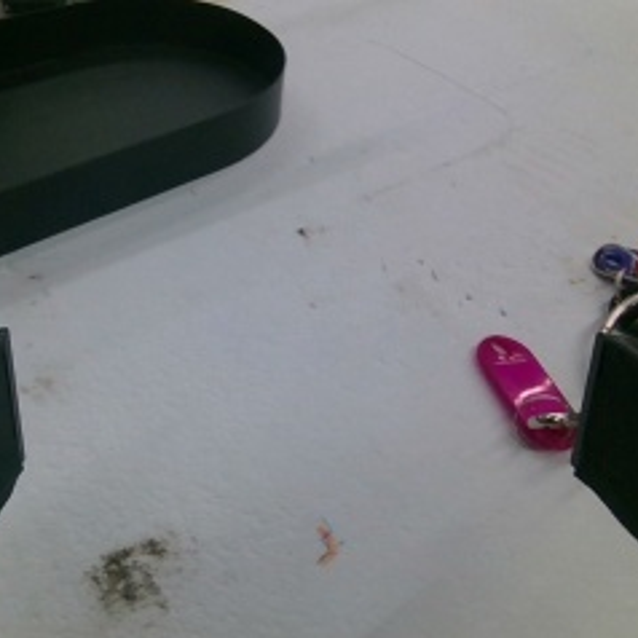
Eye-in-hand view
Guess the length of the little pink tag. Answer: 47 millimeters.
